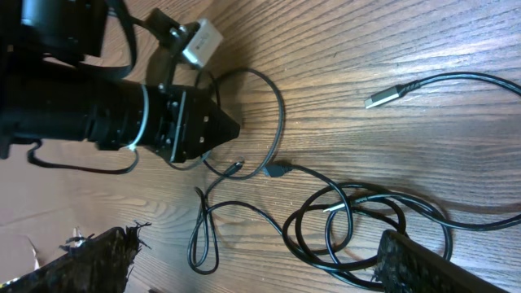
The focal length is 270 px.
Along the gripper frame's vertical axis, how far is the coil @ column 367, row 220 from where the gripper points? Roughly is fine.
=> It's 0.10 metres down.
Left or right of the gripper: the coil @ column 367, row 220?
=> The coil @ column 367, row 220? right.
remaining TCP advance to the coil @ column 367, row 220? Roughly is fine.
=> Still 0.13 metres.
